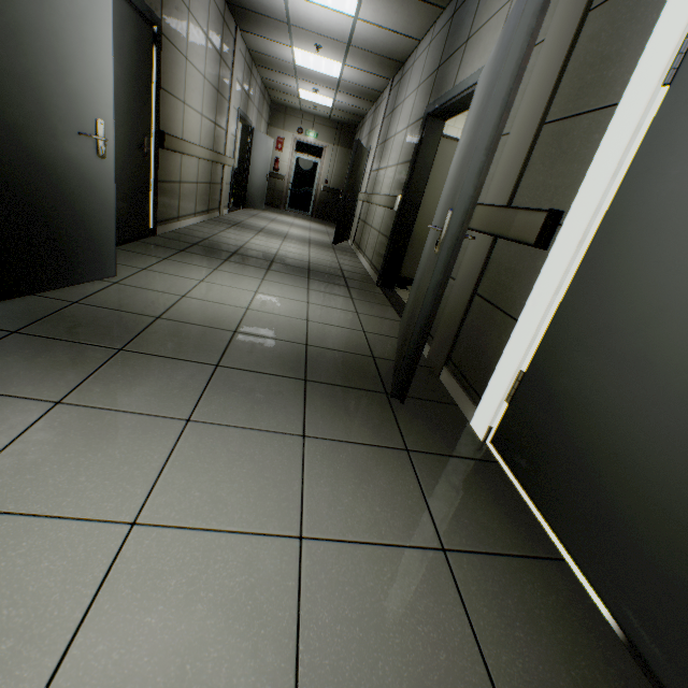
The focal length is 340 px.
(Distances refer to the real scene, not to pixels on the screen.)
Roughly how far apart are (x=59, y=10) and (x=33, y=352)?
180 cm

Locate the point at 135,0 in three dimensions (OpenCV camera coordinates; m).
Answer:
(-1.85, -3.06, 3.06)

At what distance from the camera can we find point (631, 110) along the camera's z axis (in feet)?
4.37

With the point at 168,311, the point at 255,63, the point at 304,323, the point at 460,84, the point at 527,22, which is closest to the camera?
the point at 527,22

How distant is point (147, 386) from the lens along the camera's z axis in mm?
1614

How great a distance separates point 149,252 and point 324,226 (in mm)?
8091

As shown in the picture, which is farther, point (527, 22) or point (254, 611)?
point (527, 22)

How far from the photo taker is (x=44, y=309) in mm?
2037

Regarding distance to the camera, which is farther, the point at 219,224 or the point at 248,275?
the point at 219,224

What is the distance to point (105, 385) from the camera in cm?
155

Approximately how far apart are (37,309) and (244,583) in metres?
2.05

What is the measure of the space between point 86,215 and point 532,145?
9.21 feet

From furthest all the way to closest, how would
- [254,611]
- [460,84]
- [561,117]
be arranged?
[460,84]
[561,117]
[254,611]

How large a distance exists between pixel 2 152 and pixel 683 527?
314 centimetres

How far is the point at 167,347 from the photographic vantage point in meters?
1.97

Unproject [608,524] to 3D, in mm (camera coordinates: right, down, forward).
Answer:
(879, 597, 1141)

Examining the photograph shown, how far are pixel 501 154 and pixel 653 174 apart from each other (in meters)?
1.23

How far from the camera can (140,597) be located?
0.86 m

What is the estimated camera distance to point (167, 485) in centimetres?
116

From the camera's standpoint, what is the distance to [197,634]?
82cm

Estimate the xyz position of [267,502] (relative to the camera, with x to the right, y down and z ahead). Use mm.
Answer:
(-267, 551, 1196)

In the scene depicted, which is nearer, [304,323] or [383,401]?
[383,401]

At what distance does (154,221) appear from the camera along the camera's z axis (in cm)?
427
